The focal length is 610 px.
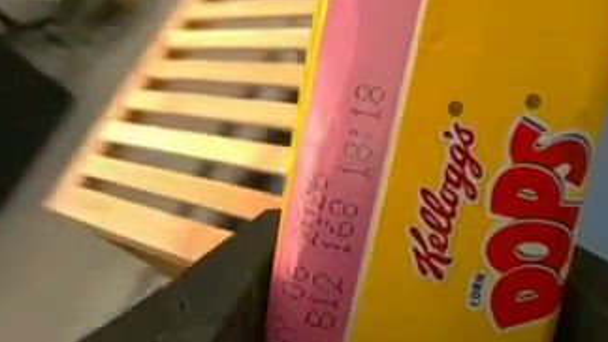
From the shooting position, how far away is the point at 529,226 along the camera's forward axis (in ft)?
0.24

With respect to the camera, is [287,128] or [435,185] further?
[287,128]

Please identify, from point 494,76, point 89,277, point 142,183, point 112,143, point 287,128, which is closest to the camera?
point 494,76

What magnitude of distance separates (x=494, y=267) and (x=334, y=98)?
0.094 ft

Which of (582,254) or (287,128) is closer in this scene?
(582,254)

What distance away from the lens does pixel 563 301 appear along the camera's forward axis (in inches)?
3.03

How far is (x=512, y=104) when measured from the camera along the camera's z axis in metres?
0.07

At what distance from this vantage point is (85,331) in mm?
1979

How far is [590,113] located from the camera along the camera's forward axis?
0.231ft

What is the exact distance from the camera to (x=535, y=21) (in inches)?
2.69

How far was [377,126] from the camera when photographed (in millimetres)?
73

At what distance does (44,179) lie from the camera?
2599 millimetres

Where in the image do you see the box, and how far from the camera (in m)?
[480,108], 0.071 m

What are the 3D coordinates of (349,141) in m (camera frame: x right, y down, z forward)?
(0.006, -0.004, 0.074)

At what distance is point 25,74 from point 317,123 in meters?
2.80

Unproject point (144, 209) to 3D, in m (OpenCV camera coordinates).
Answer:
(-0.091, 0.021, 0.355)

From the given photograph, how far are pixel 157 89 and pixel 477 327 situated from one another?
0.39m

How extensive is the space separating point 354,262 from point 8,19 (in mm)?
3556
